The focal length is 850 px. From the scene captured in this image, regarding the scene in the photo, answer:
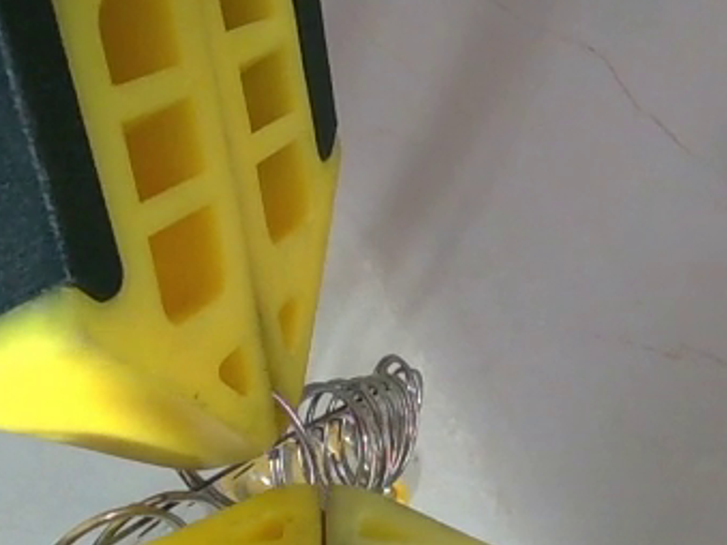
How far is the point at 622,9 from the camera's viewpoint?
0.428 metres

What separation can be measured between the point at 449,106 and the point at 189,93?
11.54 inches

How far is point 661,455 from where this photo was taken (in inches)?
12.27

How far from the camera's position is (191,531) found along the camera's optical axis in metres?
0.079

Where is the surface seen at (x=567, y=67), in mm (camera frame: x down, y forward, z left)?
(-96, 396, -95)

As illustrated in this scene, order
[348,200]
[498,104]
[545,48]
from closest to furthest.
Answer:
[348,200] → [498,104] → [545,48]

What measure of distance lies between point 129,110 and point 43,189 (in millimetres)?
13

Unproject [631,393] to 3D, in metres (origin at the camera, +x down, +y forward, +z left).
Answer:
(0.044, 0.321, -0.099)

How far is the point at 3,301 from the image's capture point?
0.232 feet

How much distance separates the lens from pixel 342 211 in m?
0.322

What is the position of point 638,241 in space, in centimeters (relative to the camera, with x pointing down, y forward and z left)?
(-1.3, 35.7, -11.4)

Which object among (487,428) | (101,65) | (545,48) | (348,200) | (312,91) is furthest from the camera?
(545,48)

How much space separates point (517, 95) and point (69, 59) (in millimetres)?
332

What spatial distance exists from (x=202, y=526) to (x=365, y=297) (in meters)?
0.228

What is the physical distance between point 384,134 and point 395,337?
91 mm

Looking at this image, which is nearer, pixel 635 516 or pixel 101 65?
pixel 101 65

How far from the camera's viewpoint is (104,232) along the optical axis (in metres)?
0.070

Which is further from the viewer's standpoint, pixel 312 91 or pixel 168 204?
pixel 312 91

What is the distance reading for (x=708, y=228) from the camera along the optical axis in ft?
1.220

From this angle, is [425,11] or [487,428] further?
[425,11]

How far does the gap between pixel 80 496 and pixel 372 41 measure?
0.225m

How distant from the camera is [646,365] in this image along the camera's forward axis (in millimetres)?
329

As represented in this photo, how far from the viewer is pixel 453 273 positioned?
323 mm
